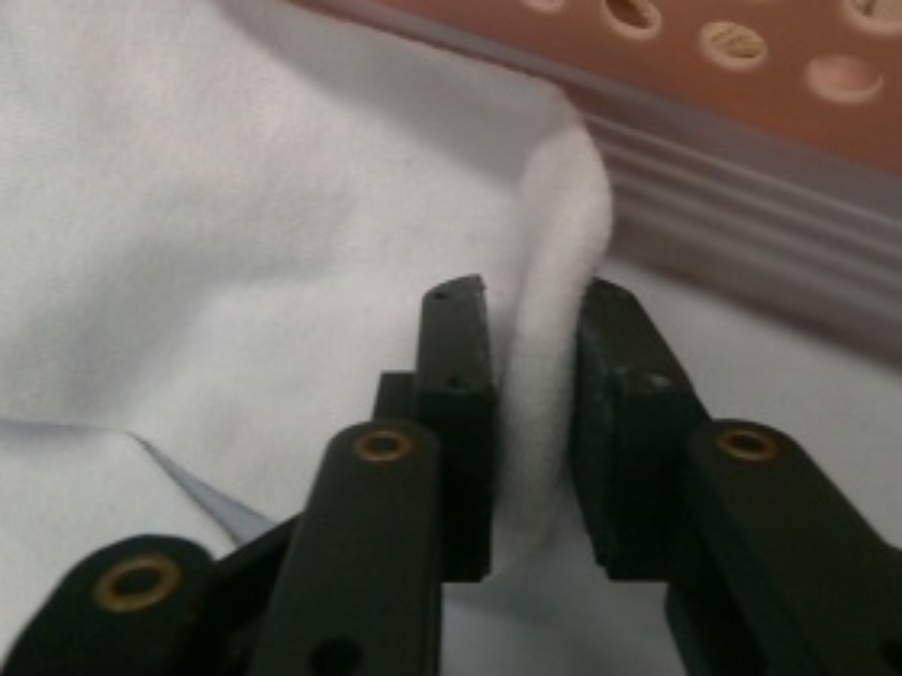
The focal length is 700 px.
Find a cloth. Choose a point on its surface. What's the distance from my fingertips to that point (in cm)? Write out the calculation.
Where the fingertips would meet: pixel (520, 339), depth ~ 11.2 cm
Cloth: pixel (162, 181), depth ~ 11.3 cm
Forward = object depth - fingertip depth = 11.3 - 11.2 = 0.1 cm
Right of the fingertips ~ -5.8 cm
Down from the fingertips ~ -2.5 cm
Straight-line distance = sqrt(forward**2 + right**2 + down**2) = sqrt(0.1**2 + (-5.8)**2 + (-2.5)**2) = 6.3 cm
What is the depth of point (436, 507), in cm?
6.2
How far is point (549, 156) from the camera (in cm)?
10.0
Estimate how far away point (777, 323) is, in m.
0.108
